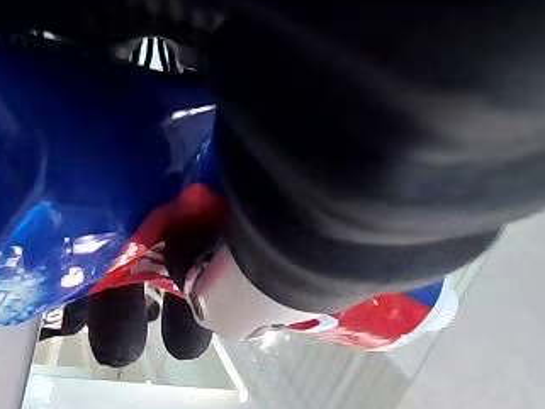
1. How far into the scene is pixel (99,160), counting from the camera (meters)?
Roughly 0.085 m.
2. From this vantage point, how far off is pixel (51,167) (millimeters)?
Its depth is about 79 mm.
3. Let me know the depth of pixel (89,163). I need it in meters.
Estimated at 0.083 m.
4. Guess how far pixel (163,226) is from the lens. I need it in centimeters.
About 9.6 cm.
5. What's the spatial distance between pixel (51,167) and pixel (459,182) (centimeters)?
roughly 5.8 cm
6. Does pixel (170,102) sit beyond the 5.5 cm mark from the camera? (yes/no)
yes
